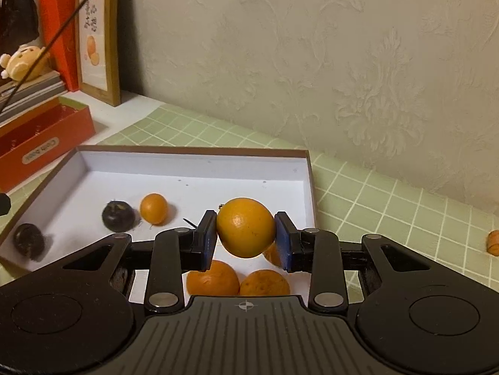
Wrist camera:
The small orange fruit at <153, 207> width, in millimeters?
32

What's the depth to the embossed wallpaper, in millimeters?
294

